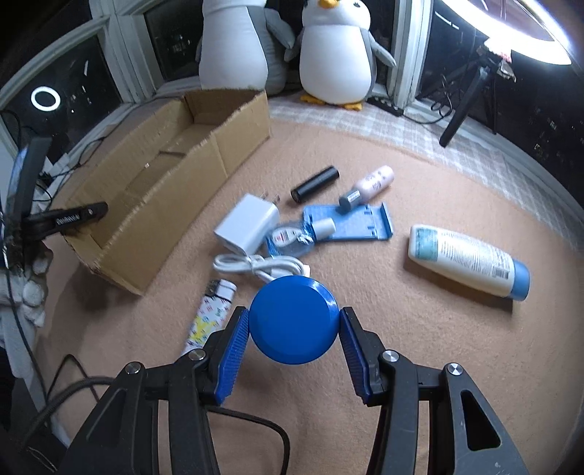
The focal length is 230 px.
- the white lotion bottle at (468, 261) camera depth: 5.7 inches
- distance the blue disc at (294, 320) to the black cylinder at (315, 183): 5.3 inches
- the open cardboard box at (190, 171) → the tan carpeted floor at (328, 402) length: 8.2 inches
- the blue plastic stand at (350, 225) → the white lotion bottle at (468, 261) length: 4.4 inches
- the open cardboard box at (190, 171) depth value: 6.6 inches
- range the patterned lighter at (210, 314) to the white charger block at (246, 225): 2.9 inches
